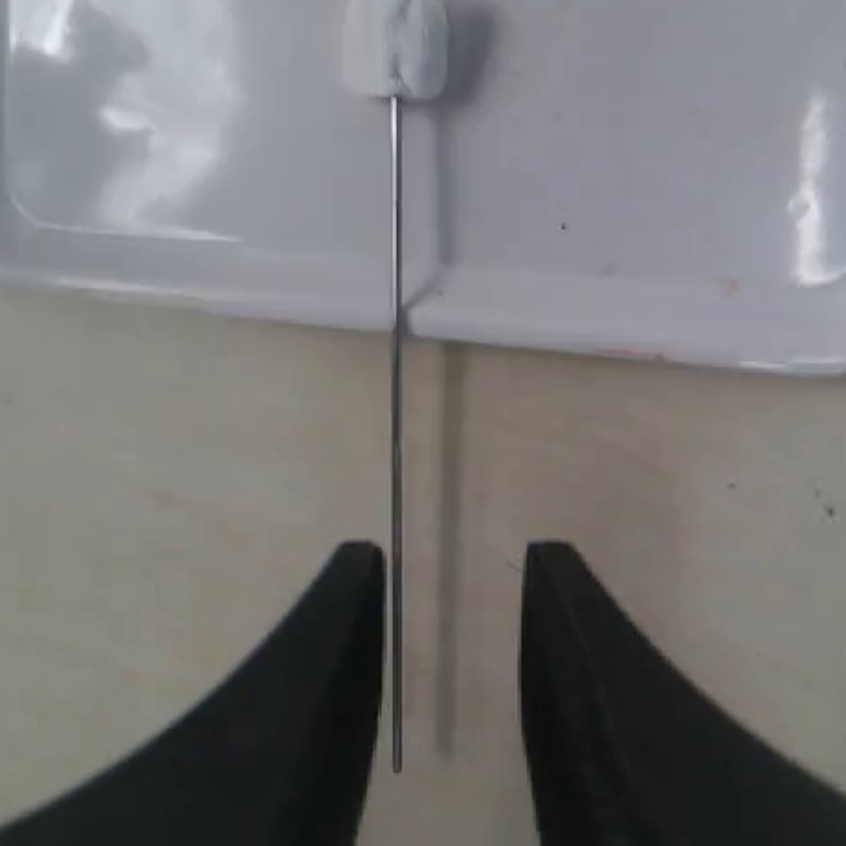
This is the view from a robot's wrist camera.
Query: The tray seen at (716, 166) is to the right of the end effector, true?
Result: Yep.
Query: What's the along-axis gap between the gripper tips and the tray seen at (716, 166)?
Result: 4.2 inches along the approach axis.
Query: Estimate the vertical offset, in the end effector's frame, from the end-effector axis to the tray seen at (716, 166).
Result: Move the gripper 1.7 inches up.
